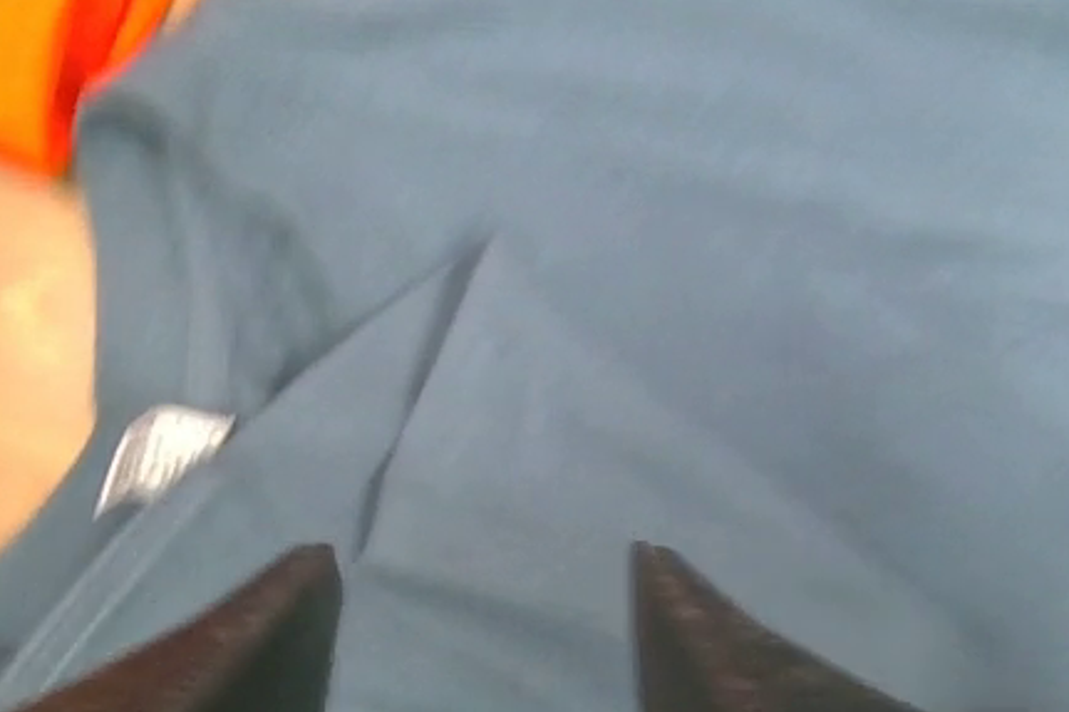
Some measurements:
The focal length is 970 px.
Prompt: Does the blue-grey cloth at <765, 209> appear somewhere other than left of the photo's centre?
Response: yes

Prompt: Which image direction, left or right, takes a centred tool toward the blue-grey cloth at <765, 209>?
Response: right

